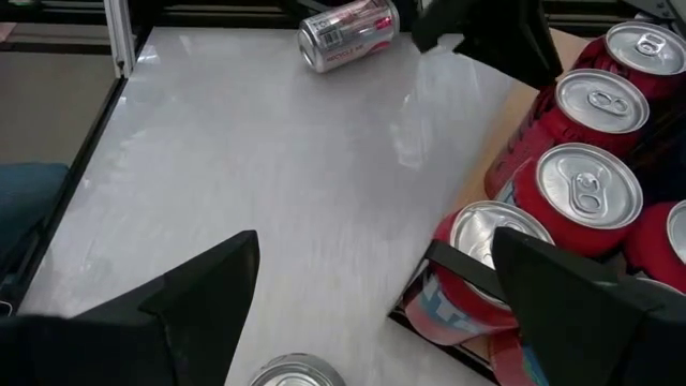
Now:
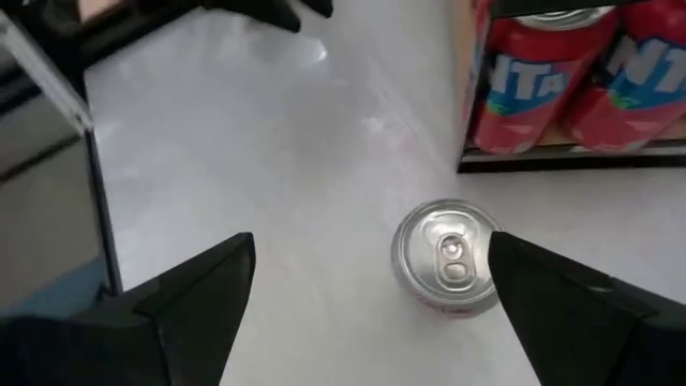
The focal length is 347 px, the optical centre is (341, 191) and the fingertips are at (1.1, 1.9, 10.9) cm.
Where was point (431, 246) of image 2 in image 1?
out of view
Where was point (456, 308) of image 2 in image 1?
out of view
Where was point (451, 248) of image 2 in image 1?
out of view
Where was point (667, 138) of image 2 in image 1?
out of view
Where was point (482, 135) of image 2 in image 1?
[410, 312]
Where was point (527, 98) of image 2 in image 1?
[445, 319]
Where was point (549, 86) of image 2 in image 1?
[464, 325]
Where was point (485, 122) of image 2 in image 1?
[413, 305]
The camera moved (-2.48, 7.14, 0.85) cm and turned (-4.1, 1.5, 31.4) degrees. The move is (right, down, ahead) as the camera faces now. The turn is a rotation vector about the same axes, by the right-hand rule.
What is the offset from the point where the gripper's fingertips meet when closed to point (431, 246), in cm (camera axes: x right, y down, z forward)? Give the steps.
In image 1: out of view, so can't triangulate
Depth by eye ~ 17.6 cm
Right of the camera = (x - centre x) * depth / focal length = (431 - 341) * 17.6 / 347 = 4.6 cm
Down from the camera = (y - centre y) * depth / focal length = (246 - 191) * 17.6 / 347 = 2.8 cm
Offset = (right, down, depth) - fingertips = (4.6, 2.8, 17.6) - (1.1, 1.9, 10.9) = (3.5, 0.9, 6.7) cm
If I closed now, would that point be between the fingertips? no
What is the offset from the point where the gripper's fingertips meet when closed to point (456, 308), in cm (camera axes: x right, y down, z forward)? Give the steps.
In image 1: out of view, so can't triangulate
Depth by eye ~ 17.0 cm
Right of the camera = (x - centre x) * depth / focal length = (456 - 341) * 17.0 / 347 = 5.6 cm
Down from the camera = (y - centre y) * depth / focal length = (308 - 191) * 17.0 / 347 = 5.7 cm
Offset = (right, down, depth) - fingertips = (5.6, 5.7, 17.0) - (1.1, 1.9, 10.9) = (4.5, 3.8, 6.1) cm
If I closed now, would that point be between the fingertips? no
